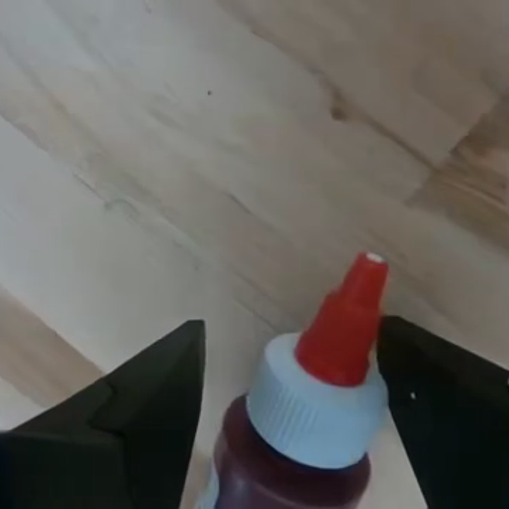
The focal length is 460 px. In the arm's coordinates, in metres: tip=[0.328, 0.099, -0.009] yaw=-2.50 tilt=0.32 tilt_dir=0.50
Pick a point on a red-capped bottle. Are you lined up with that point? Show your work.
Red-capped bottle: at (311, 403)
Going straight down, the gripper lands at: (298, 339)
Offset right in the picture ≈ 0.008 m
Offset up in the picture ≈ -0.002 m
Picture right, in the arm's axes = (cos(yaw), sin(yaw)) = (cos(-2.50), sin(-2.50)) = (-0.801, -0.598)
Picture up, in the arm's axes = (-sin(yaw), cos(yaw)) = (0.598, -0.801)
Move = offset right × picture right + offset up × picture up = 0.008 × (-0.801, -0.598) + (-0.002) × (0.598, -0.801) = (-0.008, -0.003) m
Goal = tip + move = (0.328, 0.099) + (-0.008, -0.003) = (0.320, 0.096) m
Distance to move = √((-0.008)² + (-0.003)²) = 0.009 m
Lined up (within 0.02 m)? 0.009 < 0.02, so yes
